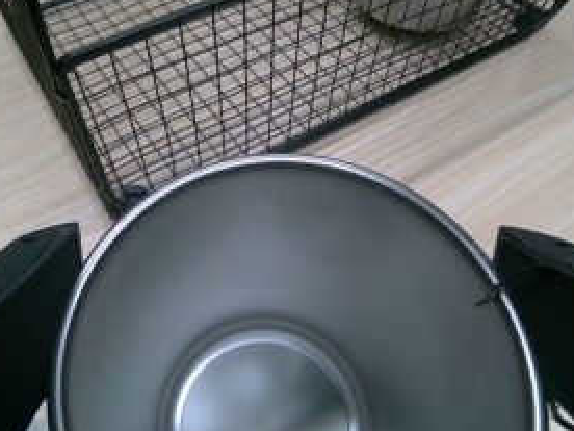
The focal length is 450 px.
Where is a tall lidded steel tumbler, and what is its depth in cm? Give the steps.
Position in the image: (419, 1)
Endpoints: (352, 5), (479, 5)
Apparent size = 479 - 352 = 127 px
Real size: about 8.2 cm
Distance from the camera = focal length * real size / apparent size = 450 * 8.2 / 127 = 29.1 cm
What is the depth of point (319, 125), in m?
0.258
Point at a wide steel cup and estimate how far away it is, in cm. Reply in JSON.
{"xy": [296, 338], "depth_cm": 12.3}
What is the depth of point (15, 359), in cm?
7.0
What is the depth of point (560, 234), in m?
0.224
